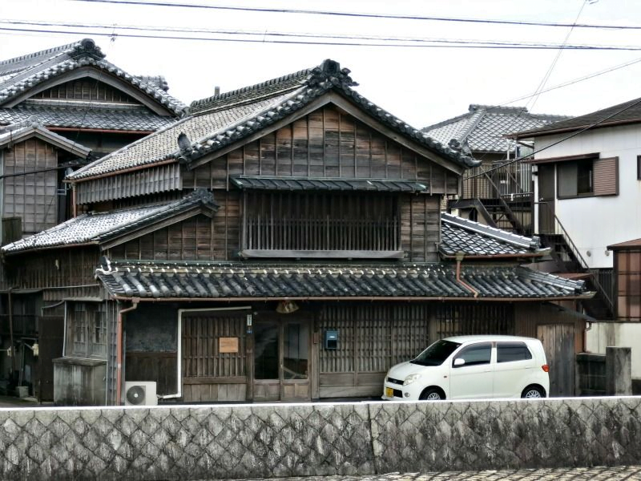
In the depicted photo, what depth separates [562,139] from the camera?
4116 cm

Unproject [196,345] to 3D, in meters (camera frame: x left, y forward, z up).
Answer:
(2.91, 25.81, -2.48)

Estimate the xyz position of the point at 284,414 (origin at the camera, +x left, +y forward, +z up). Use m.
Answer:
(0.53, 15.91, -2.51)

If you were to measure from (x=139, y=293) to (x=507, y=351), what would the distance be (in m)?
9.06

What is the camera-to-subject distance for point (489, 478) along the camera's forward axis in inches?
637

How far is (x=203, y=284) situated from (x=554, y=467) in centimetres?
1076

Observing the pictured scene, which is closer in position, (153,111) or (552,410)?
(552,410)

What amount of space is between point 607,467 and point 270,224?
12.1m

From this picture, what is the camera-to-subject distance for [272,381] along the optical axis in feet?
87.8

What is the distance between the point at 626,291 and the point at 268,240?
1592 cm

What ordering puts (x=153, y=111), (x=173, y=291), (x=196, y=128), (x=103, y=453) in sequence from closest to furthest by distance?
(x=103, y=453) → (x=173, y=291) → (x=196, y=128) → (x=153, y=111)

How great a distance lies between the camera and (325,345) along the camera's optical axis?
27.2m

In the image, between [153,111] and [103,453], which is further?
[153,111]

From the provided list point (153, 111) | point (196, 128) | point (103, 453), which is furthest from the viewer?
point (153, 111)

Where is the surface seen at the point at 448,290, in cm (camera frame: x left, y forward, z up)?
(-319, 2738, -125)

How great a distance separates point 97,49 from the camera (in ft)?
125

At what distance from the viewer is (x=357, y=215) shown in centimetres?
2798

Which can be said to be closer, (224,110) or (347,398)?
(347,398)

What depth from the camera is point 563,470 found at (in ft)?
55.4

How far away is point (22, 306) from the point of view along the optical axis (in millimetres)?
31031

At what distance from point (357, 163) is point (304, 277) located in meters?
3.44

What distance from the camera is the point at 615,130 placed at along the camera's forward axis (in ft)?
132

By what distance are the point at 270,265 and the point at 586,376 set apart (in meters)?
9.62
